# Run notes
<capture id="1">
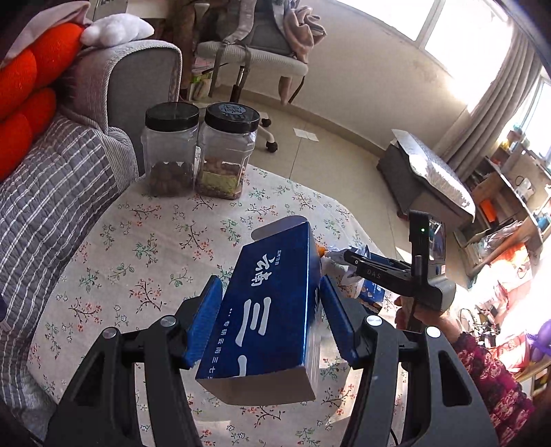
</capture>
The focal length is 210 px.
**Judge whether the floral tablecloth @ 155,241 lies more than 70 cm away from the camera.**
no

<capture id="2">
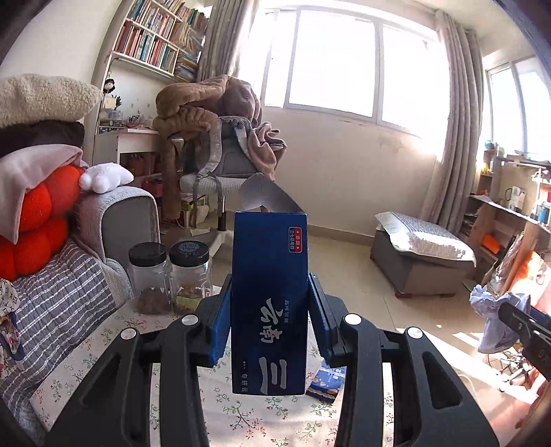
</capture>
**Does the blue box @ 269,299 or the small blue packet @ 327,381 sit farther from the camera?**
small blue packet

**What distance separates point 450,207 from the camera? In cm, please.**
128.4

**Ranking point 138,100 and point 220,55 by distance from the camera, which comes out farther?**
point 220,55

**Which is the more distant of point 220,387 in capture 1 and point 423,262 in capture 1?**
point 423,262 in capture 1

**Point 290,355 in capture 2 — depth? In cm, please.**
9.1

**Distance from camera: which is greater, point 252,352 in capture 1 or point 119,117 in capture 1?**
point 119,117 in capture 1

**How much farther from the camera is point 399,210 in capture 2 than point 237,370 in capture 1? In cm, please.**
154.7

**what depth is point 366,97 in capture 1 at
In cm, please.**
130.8

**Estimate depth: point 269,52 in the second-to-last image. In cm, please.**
66.5

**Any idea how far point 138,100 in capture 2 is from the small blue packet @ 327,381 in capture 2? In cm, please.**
184.6

